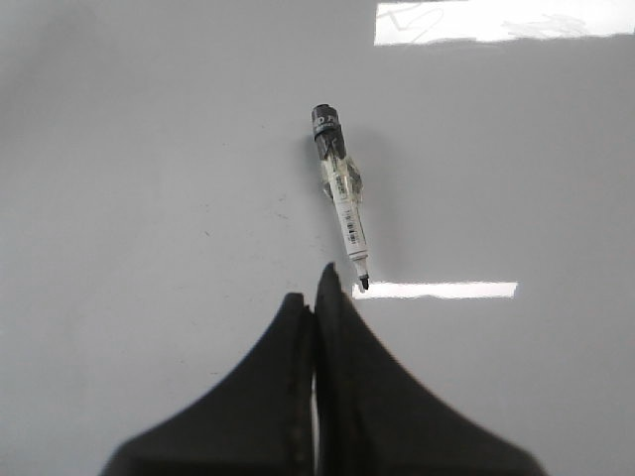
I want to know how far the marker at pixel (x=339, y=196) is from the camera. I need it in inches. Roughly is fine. Looks like 14 in.
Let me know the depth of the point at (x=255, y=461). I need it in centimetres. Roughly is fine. That's 5 cm.
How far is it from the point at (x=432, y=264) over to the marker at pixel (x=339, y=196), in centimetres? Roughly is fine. Best guess: 8 cm.
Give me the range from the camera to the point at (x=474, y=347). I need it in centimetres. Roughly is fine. I'd estimate 34 cm.
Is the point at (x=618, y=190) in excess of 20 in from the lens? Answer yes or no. no
